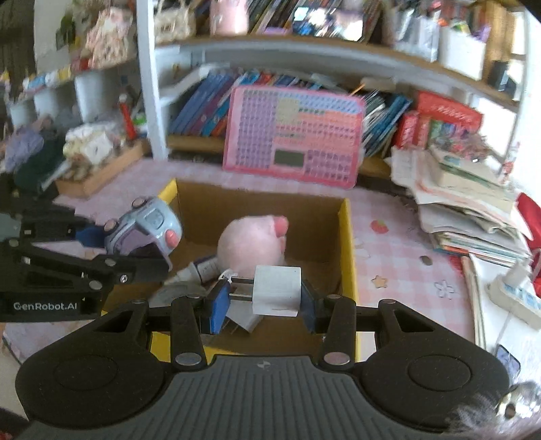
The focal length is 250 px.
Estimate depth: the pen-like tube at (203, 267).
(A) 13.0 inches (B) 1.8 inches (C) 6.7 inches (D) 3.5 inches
(A) 13.0 inches
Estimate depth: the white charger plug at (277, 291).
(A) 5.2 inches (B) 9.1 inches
(A) 5.2 inches
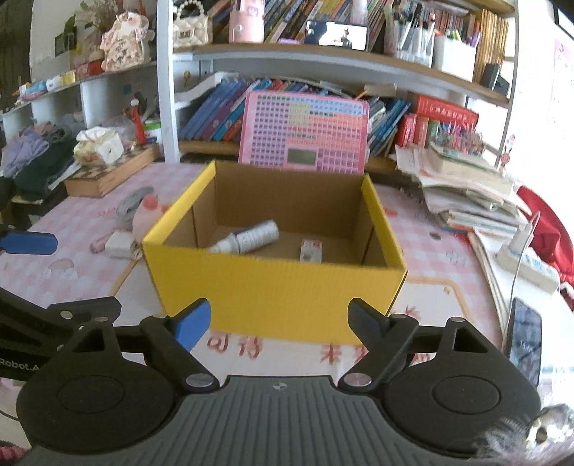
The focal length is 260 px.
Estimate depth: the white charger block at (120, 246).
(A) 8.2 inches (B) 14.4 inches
(B) 14.4 inches
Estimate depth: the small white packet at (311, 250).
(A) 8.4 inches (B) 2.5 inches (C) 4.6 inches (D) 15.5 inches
(D) 15.5 inches
